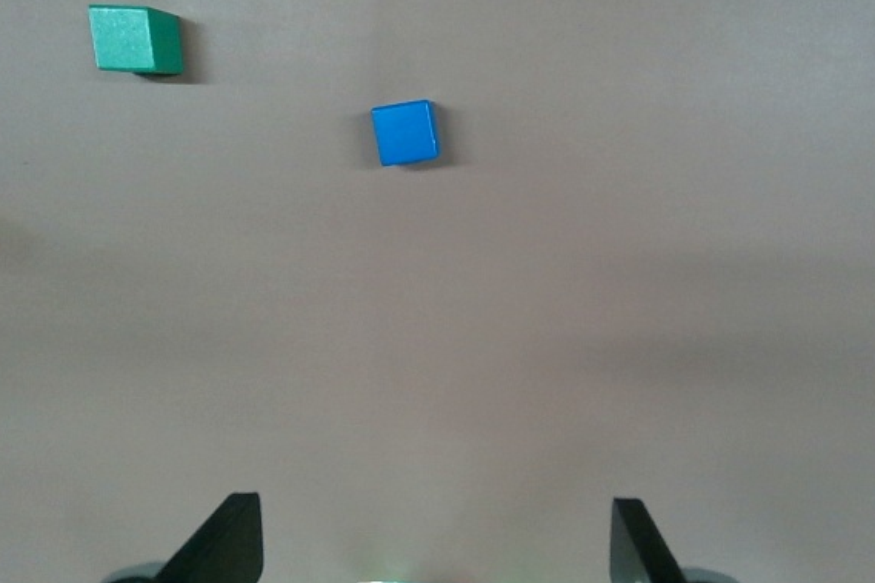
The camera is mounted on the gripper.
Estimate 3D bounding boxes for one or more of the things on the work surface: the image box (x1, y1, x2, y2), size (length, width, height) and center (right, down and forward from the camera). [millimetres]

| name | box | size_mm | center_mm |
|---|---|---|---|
| green cube | [89, 5, 183, 75] | [56, 50, 53] | [-251, -214, 527] |

